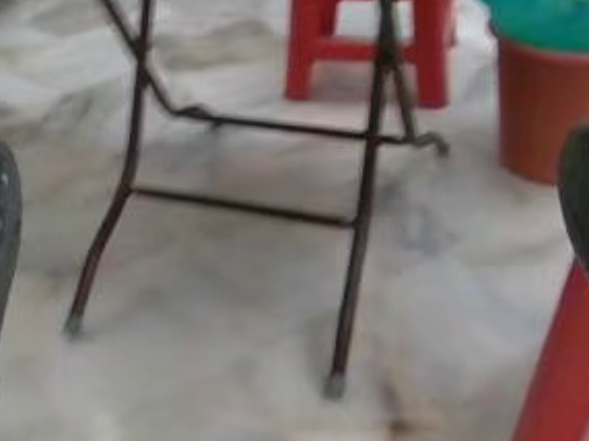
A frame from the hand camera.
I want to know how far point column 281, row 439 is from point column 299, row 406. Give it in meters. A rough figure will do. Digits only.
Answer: 0.06
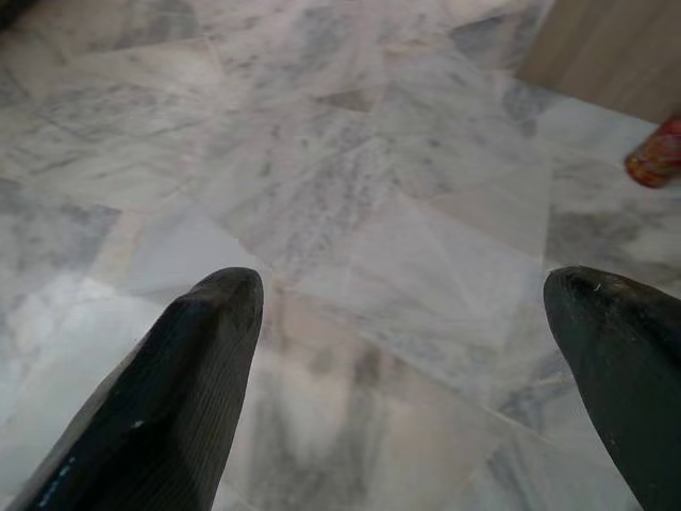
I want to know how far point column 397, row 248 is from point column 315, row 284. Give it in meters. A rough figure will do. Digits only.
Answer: 0.18
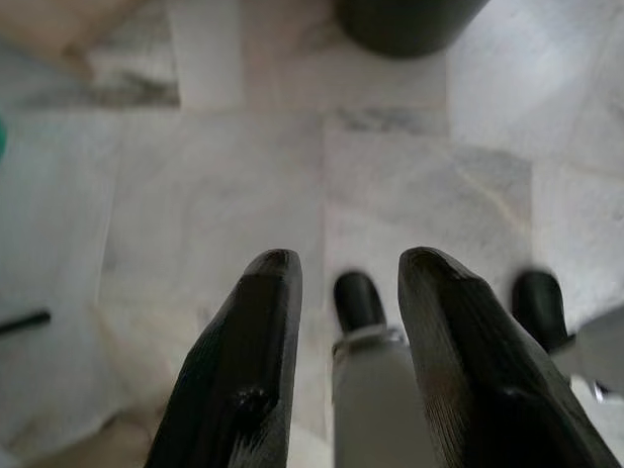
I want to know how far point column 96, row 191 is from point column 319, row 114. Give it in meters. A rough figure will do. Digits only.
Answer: 0.39
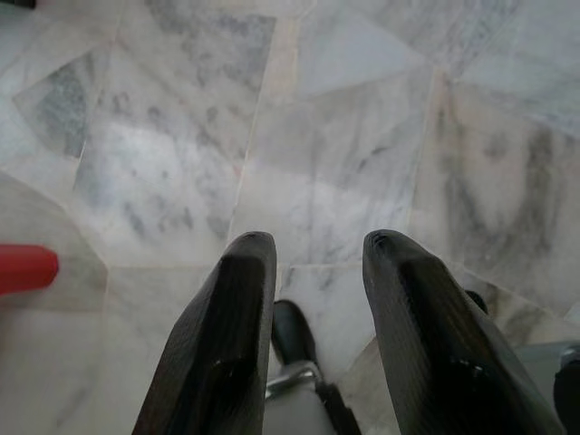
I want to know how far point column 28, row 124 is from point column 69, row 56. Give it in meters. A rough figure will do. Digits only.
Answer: 0.16
